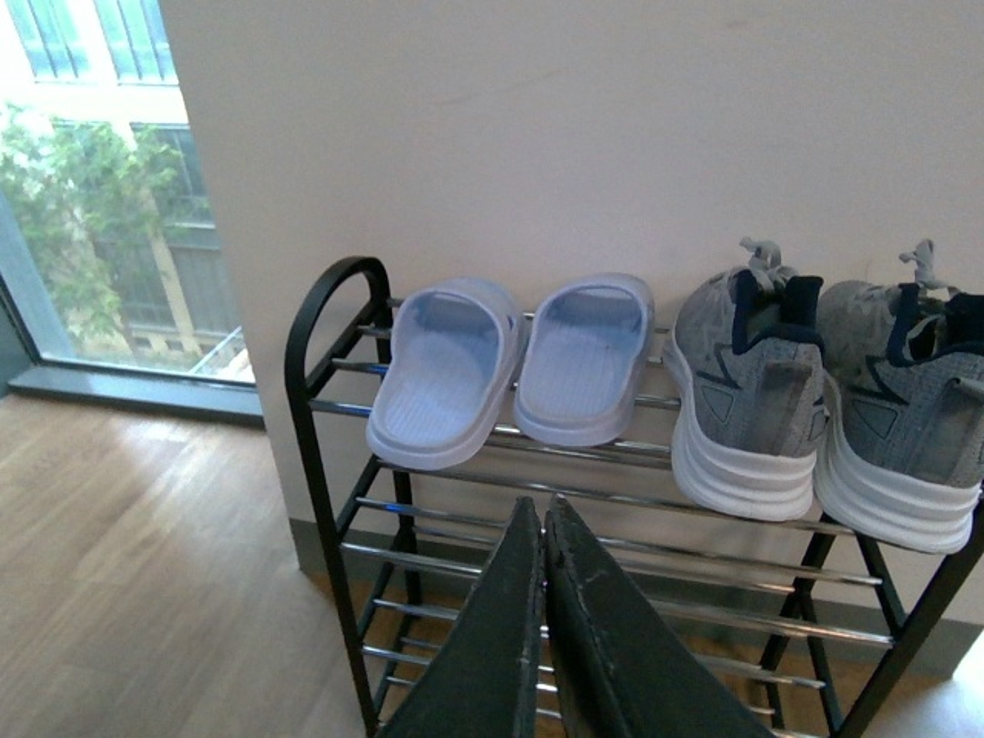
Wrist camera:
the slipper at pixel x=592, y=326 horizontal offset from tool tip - 3 inches right
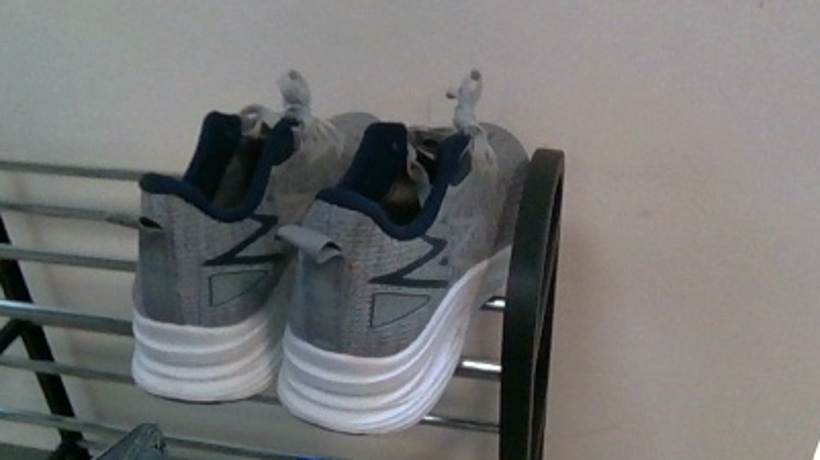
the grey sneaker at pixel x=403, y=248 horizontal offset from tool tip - 1 inch left
